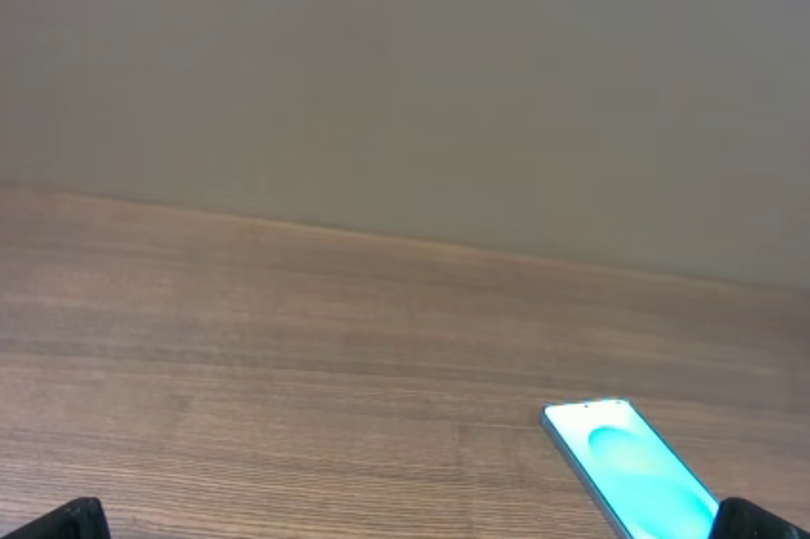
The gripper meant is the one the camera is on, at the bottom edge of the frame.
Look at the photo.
Input: Check whether the phone sits less than 40 centimetres away from the jaw tips. Answer yes or no.
Output: Yes.
